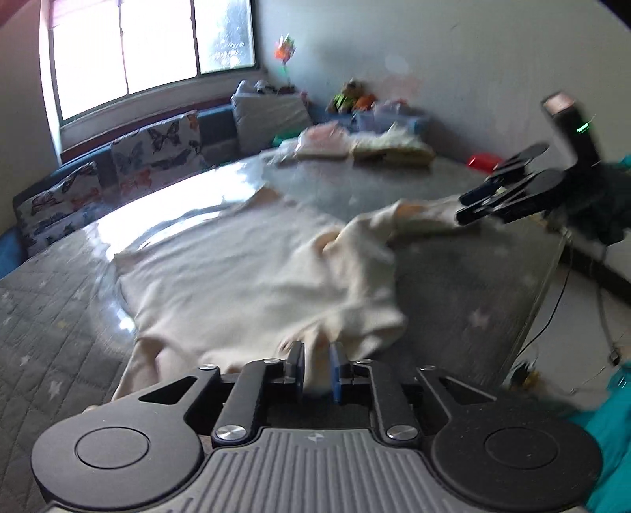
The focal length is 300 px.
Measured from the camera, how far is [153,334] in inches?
9.10

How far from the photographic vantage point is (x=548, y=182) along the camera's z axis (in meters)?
0.203

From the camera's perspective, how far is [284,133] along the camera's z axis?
1907 mm

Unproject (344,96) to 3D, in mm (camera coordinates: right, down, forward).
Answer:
(198, -1351, 1878)

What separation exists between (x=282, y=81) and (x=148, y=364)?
9.468 feet

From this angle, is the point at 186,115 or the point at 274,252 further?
the point at 186,115

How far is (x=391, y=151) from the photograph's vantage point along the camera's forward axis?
0.598 m

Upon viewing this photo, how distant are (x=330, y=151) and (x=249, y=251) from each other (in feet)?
1.306

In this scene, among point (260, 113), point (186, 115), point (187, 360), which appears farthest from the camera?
point (260, 113)

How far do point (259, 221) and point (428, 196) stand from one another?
28.0 cm

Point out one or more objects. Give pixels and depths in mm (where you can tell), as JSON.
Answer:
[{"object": "grey quilted table", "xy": [51, 316]}, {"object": "cream garment", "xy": [252, 272], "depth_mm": 321}]

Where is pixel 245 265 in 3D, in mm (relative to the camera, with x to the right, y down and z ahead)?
(-83, -14, 331)

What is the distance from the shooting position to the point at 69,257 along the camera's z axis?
1.289 ft

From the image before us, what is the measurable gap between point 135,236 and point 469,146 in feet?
5.778

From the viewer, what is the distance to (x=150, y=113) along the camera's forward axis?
190.3cm

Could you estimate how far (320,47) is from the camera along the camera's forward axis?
184.4 centimetres

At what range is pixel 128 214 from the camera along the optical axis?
503 mm

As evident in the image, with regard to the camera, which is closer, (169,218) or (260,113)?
(169,218)
